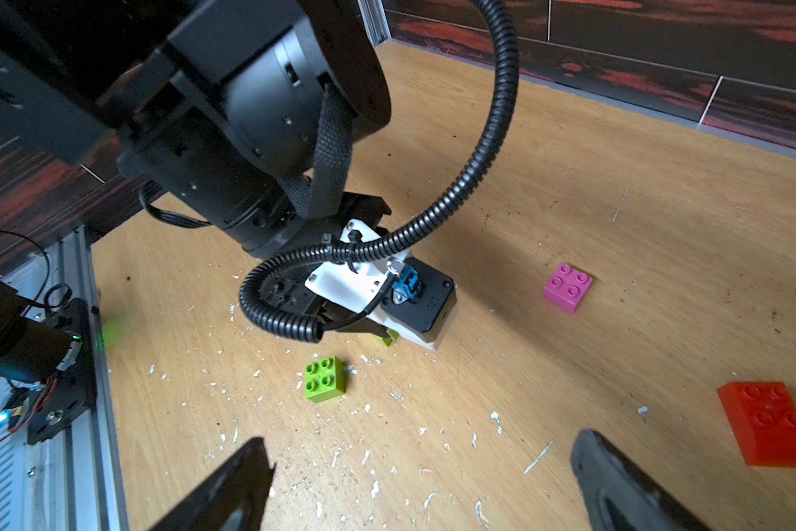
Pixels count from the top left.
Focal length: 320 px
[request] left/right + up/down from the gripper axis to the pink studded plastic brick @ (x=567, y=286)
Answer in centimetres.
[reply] In gripper coordinates, pointing the fingers straight at the pink studded plastic brick @ (x=567, y=286) calls for a shift of 13.9 centimetres to the right and 5.7 centimetres down.
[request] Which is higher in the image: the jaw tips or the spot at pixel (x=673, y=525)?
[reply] In the image, the jaw tips appear higher than the spot at pixel (x=673, y=525).
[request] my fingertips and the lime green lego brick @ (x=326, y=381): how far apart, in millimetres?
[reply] The gap between the jaw tips and the lime green lego brick @ (x=326, y=381) is about 231 millimetres.
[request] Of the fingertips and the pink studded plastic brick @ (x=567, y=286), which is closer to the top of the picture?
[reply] The pink studded plastic brick @ (x=567, y=286) is closer to the top edge than the fingertips.
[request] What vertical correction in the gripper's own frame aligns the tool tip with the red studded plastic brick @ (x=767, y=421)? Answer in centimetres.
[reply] For the arm to point straight at the red studded plastic brick @ (x=767, y=421), its up/down shift in gripper coordinates is 8.9 centimetres down.
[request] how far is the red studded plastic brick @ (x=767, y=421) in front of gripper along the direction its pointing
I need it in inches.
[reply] The remaining forward travel before the fingers are even with the red studded plastic brick @ (x=767, y=421) is 3.3 inches.
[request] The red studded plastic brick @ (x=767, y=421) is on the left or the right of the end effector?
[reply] To line up with the red studded plastic brick @ (x=767, y=421), the gripper must shift right.
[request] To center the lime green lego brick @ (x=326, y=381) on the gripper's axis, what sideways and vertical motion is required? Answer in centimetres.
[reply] Aligning the claw with the lime green lego brick @ (x=326, y=381) in the end effector's frame takes 8.5 centimetres to the left and 13.8 centimetres down.
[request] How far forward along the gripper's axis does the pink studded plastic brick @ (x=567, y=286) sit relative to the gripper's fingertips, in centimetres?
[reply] The pink studded plastic brick @ (x=567, y=286) lies ahead of the gripper tips, along the gripper axis, by 19.4 centimetres.
